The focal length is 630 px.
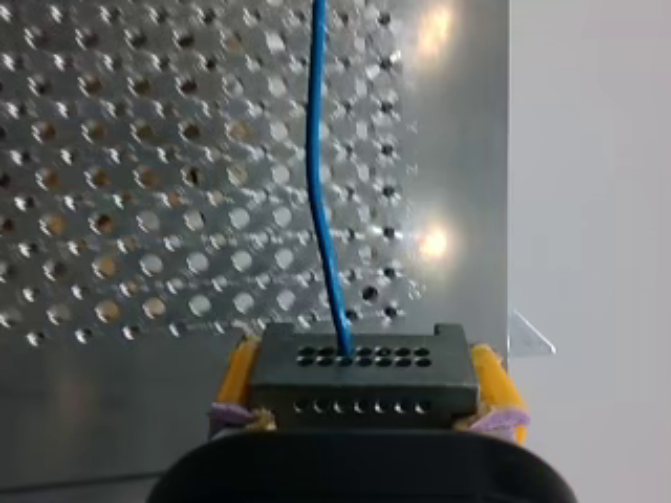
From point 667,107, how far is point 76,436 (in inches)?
13.44

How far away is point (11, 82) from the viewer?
0.275 metres

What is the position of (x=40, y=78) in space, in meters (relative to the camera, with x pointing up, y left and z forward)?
(0.074, 0.125, 0.277)

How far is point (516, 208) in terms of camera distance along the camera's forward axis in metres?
0.331

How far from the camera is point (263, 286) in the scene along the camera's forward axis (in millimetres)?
297

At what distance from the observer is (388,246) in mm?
305

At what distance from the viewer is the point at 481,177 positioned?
31.0 cm

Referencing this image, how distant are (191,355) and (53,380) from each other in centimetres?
6.0

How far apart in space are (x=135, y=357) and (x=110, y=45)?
0.452ft

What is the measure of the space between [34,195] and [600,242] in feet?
0.925

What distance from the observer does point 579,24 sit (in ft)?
1.071

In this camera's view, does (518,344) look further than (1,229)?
Yes

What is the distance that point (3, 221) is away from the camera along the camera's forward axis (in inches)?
10.98

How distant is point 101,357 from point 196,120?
11.5 centimetres

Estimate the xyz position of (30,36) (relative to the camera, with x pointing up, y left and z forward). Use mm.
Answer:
(91, 129, 275)

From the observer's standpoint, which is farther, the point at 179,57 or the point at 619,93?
the point at 619,93

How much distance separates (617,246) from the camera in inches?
13.49

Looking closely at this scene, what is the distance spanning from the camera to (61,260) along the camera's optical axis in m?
0.283

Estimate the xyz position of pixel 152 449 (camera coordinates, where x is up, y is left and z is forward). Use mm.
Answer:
(-92, 85, 294)

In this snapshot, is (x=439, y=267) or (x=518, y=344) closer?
(x=439, y=267)

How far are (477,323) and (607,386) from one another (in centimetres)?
9.7
